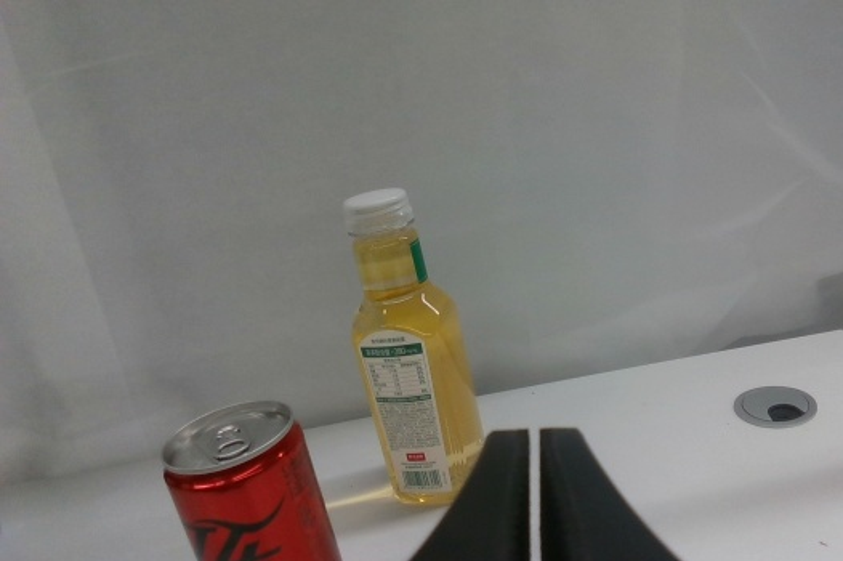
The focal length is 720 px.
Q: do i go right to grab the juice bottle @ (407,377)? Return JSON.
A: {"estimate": false}
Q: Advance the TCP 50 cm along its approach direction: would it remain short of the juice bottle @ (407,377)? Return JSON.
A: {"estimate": false}
